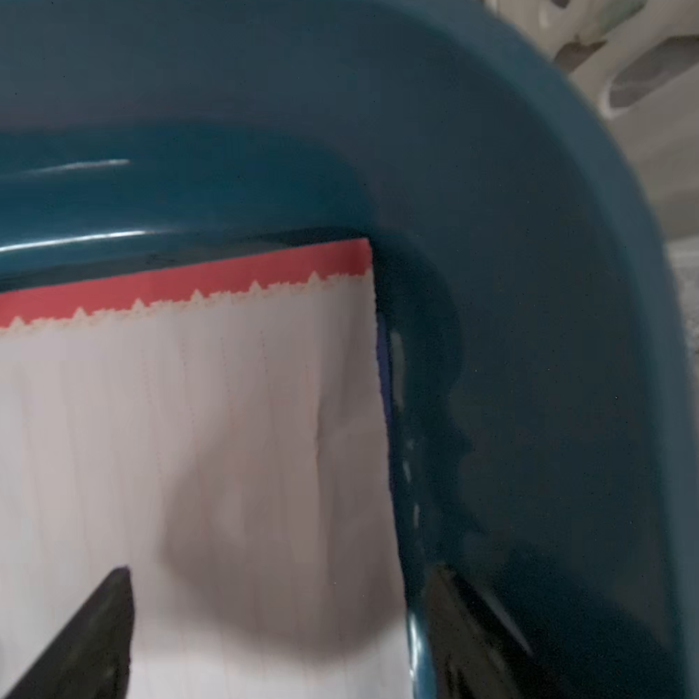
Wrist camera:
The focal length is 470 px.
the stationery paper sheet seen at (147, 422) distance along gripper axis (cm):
1.9
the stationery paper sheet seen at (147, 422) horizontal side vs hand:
left
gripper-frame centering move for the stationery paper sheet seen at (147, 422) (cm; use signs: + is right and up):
(-3.1, 2.5)
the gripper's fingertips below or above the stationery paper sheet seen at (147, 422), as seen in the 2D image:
below
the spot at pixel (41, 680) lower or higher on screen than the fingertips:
lower
